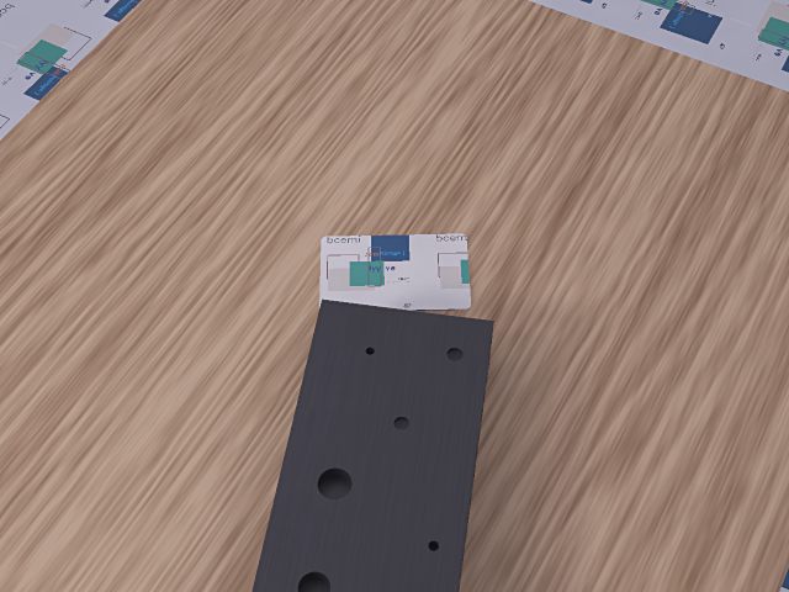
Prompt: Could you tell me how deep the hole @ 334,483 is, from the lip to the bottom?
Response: 1 centimeter

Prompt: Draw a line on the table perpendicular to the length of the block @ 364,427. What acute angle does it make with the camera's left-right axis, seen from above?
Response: 10°

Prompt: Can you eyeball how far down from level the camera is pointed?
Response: 55°

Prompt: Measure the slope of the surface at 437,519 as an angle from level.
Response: 0°

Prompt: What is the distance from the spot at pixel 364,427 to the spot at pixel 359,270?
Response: 13 centimeters

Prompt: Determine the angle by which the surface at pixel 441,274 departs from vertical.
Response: 90°

